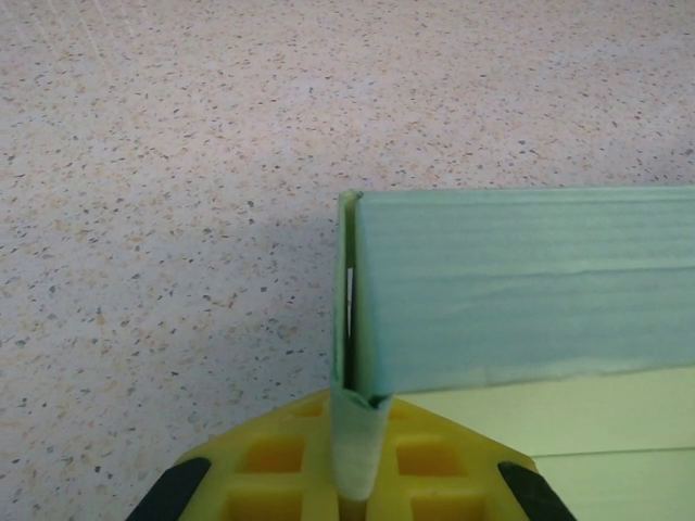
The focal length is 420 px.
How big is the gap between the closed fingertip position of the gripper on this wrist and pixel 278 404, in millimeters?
84

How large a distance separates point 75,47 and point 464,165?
27.9cm

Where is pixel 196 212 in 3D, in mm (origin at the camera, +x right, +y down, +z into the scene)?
(-79, -25, 219)

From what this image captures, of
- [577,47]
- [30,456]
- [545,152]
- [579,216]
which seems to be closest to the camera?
[579,216]

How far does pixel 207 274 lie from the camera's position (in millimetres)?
199

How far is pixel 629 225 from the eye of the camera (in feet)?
0.210

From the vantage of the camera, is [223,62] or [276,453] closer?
[276,453]

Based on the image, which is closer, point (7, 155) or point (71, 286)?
point (71, 286)

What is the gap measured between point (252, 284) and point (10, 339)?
0.338 feet

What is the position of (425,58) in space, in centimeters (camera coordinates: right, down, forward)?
(5.7, -14.8, 30.7)

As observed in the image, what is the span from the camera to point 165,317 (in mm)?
186

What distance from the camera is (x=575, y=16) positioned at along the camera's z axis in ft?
1.164

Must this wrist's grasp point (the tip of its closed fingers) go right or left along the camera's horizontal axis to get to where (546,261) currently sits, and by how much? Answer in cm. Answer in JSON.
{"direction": "right", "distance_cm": 2.6}

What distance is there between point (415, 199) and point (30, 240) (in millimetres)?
215

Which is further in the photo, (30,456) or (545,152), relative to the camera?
(545,152)

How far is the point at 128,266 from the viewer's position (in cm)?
19.9

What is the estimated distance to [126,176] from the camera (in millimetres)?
230

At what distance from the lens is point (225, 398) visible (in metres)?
0.169

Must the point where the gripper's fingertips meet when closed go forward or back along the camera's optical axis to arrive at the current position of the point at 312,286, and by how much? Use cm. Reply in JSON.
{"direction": "forward", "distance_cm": 10.6}

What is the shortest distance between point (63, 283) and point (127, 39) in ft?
0.666

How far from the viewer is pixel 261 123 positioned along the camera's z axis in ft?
0.850

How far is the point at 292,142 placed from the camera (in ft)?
0.824

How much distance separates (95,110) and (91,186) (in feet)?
0.213

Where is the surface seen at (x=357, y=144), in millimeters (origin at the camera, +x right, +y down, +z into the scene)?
(6, -69, 253)

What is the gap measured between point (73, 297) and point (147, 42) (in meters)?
0.206

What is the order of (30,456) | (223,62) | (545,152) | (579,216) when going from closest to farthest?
(579,216), (30,456), (545,152), (223,62)

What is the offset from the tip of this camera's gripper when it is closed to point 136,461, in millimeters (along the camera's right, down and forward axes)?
(-79, 40, 62)
